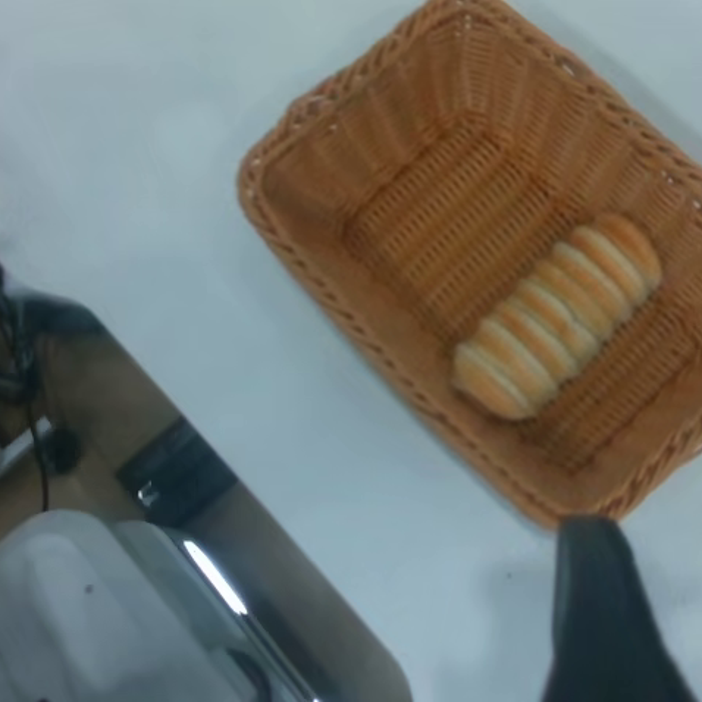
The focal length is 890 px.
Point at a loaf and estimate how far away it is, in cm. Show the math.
Pixel: (558, 337)
Endpoints: (476, 403), (641, 232)
Apparent size = √((641 − 476)² + (403 − 232)²) = 238 px
Real size ≈ 14.1 cm
Depth = focal length × real size ÷ apparent size = 890 × 14.1 ÷ 238 = 52.7 cm
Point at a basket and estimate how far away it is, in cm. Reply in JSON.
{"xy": [379, 124], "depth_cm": 56.6}
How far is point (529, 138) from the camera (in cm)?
57.7
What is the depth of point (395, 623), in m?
0.541
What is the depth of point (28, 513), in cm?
146.6
